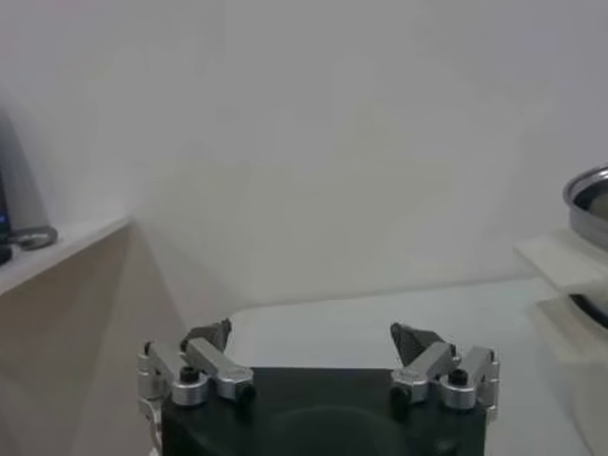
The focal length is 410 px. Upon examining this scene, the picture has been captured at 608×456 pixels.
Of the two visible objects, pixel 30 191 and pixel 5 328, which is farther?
pixel 5 328

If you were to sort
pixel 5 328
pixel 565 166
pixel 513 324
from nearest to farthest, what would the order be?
pixel 513 324, pixel 565 166, pixel 5 328

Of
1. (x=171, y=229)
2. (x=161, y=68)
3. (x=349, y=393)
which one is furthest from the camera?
(x=171, y=229)

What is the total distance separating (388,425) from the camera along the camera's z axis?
131 millimetres

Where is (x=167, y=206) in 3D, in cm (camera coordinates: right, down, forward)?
(-24.4, -3.9, 72.3)

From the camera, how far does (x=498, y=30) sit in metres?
0.56

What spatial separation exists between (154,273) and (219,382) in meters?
0.67

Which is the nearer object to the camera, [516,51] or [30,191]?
[516,51]

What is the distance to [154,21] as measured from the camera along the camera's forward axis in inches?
25.16

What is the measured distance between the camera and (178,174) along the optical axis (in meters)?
0.70

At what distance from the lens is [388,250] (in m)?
0.67

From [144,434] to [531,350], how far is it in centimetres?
81.7

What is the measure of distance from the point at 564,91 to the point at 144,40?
635 millimetres

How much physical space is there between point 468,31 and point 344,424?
1.938ft

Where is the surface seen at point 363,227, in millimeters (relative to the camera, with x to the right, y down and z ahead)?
(96, -1, 669)

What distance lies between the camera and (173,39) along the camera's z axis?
2.102 ft

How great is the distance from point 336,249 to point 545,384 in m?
0.35

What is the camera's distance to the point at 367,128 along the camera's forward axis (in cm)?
62.6

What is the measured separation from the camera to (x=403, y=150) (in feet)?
2.05

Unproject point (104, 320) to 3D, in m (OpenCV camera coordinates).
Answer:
(-0.410, 0.189, 0.824)

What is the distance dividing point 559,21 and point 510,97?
0.11m

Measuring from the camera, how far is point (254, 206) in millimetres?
693

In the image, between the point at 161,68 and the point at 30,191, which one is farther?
the point at 30,191
